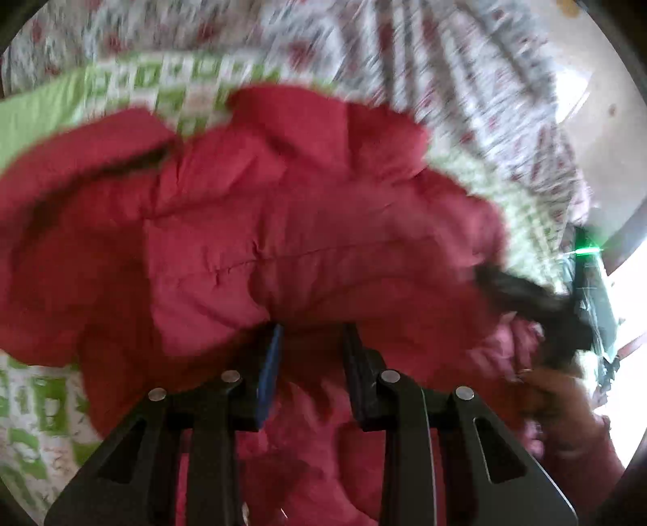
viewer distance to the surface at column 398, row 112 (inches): 11.4
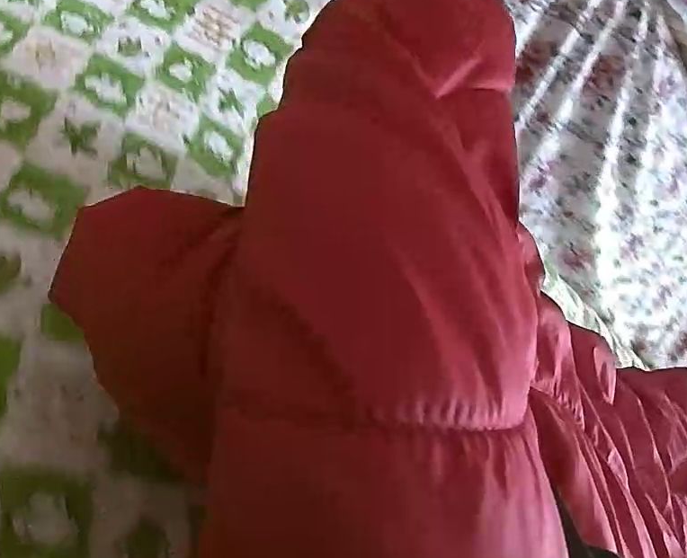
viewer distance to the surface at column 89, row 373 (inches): 7.8
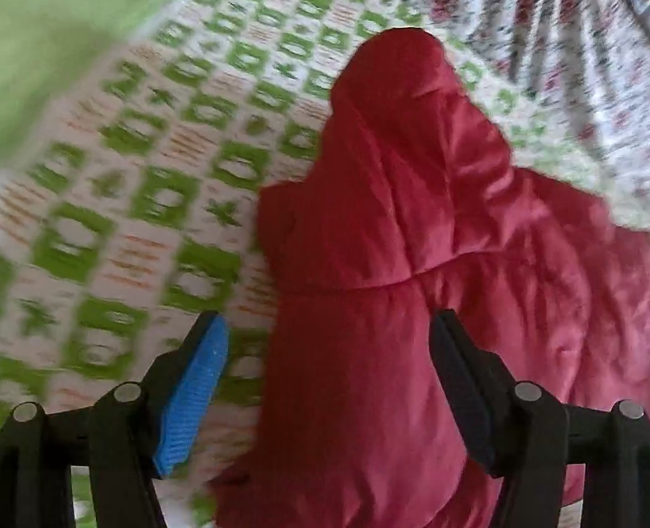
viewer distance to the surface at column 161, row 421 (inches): 2.7
